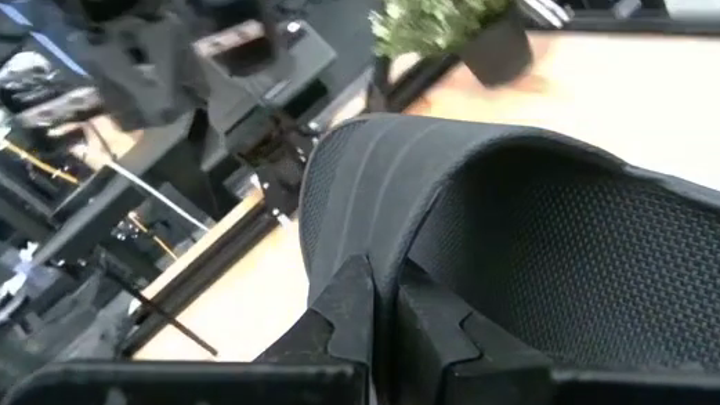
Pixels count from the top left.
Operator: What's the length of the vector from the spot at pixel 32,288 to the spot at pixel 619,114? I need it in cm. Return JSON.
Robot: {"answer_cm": 242}
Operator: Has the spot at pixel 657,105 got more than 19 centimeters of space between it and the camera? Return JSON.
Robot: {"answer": true}
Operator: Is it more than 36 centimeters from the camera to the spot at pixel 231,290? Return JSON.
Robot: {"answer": true}
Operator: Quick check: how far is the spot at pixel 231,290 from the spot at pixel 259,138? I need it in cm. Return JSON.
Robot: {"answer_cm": 21}
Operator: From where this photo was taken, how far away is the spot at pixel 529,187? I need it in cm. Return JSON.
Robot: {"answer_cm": 13}
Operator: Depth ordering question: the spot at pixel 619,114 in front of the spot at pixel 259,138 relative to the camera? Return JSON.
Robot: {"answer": true}
